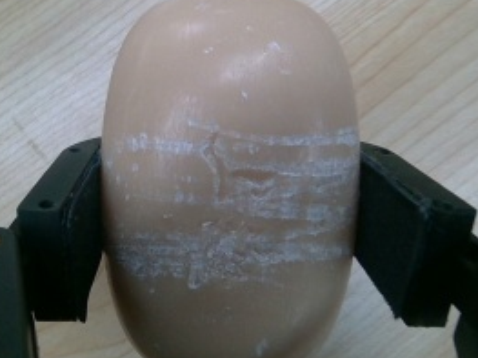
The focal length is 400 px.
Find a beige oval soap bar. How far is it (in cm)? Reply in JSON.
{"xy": [229, 148], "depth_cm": 7.2}
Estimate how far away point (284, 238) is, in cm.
7.4
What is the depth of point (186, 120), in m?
0.073
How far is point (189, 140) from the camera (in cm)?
7.3
